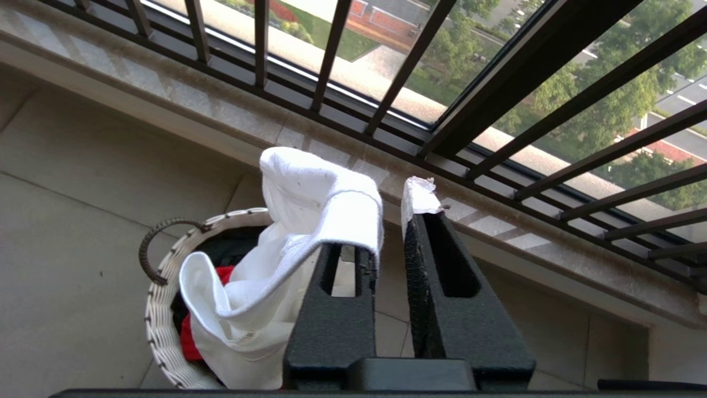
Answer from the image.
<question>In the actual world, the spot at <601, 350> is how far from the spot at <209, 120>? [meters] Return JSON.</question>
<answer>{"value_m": 1.440}</answer>
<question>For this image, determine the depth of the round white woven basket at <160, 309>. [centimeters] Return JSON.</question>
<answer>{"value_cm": 65.4}</answer>
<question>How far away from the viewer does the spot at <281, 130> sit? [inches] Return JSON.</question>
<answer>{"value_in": 33.4}</answer>
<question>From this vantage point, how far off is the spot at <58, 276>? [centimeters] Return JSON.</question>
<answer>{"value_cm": 91.6}</answer>
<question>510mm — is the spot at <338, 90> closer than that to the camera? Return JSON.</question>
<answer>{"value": false}</answer>
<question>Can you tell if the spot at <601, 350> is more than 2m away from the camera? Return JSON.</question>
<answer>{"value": false}</answer>
